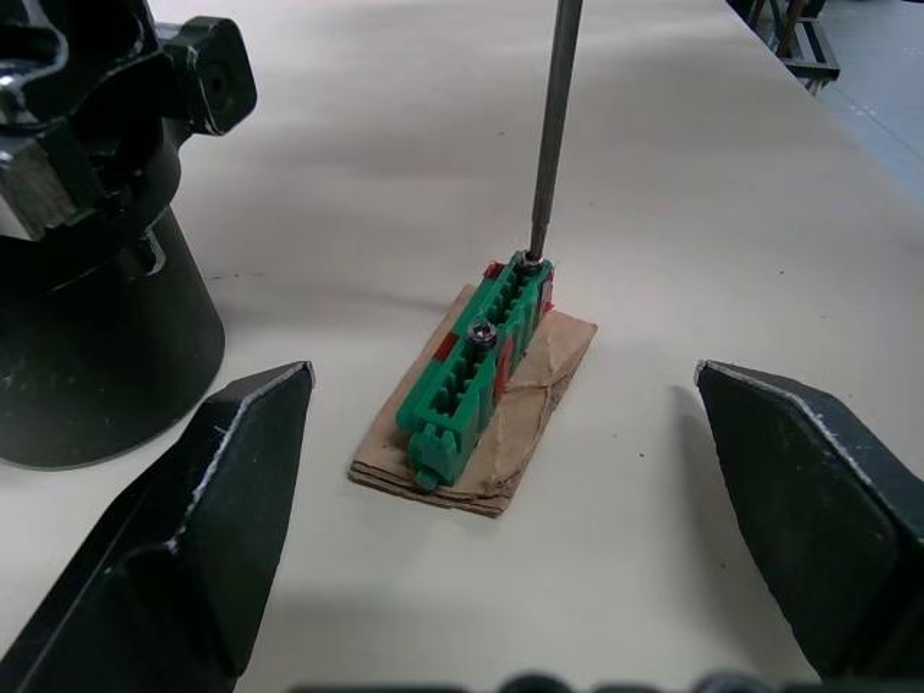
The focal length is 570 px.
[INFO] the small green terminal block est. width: 0.014 m.
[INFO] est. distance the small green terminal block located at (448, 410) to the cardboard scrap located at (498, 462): 0.013 m.
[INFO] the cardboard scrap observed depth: 0.097 m.
